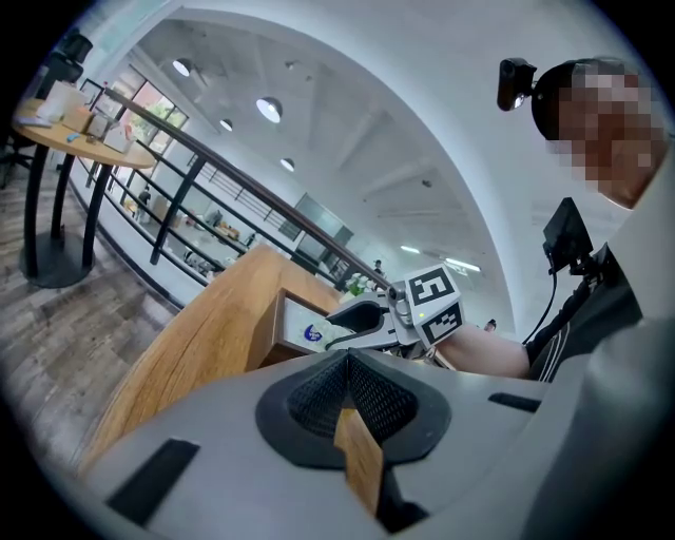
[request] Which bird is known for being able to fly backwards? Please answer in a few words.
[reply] The hummingbird.
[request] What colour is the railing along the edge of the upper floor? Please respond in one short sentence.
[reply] The railing is mostly black.
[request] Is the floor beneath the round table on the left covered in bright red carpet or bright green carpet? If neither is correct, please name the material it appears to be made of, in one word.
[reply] Wood
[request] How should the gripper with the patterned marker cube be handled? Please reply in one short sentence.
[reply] Hold it steadily and avoid covering or scratching the printed markers.
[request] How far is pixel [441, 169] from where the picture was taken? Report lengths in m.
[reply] I'd say 1.32 m.
